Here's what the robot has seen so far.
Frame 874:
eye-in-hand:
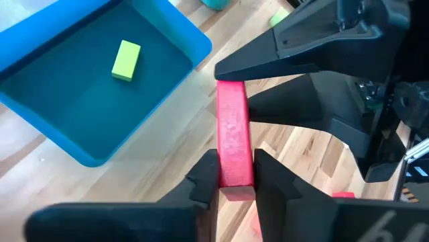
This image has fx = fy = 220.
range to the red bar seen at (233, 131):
3.9 in
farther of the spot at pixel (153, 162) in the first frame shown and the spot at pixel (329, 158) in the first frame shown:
The spot at pixel (329, 158) in the first frame shown
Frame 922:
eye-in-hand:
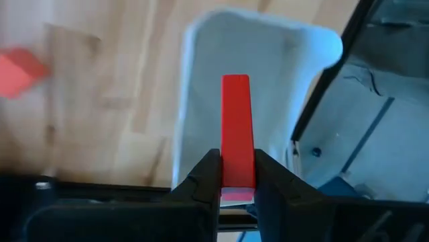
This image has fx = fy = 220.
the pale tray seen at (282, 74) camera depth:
11.3 in
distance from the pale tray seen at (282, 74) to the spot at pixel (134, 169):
9.4 in
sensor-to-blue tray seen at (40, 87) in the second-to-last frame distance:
11.9 in
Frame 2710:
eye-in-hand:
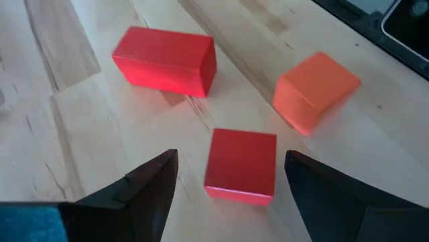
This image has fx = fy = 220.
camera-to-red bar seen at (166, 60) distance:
5.2 in
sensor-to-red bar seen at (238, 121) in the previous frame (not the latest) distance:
4.0 in
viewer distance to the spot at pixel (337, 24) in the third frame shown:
6.7 in
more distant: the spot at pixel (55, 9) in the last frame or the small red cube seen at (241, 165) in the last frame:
The spot at pixel (55, 9) in the last frame
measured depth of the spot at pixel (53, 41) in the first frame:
12.4 in
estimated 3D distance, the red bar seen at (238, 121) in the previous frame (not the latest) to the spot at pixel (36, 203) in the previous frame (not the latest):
11.6 in
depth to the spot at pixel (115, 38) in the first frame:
14.1 in
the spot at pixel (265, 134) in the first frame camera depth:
16.8 in
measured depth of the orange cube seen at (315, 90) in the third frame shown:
4.3 in
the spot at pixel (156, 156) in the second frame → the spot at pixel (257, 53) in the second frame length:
7.5 in
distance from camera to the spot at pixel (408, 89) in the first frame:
4.0 in
